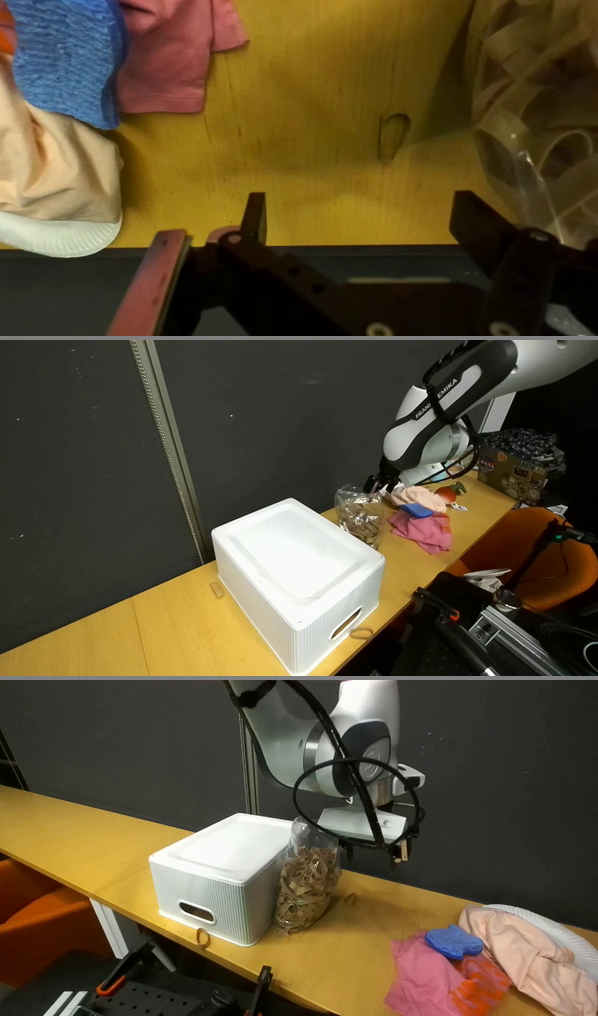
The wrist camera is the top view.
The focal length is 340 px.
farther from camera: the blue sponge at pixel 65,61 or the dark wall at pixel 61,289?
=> The dark wall is more distant.
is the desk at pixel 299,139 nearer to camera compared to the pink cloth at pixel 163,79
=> No.
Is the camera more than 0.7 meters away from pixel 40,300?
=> No.
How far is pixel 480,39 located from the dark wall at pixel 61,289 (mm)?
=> Best guess: 534 millimeters.
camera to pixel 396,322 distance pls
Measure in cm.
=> Somewhere near 7.0 centimeters.
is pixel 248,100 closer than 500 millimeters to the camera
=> Yes.
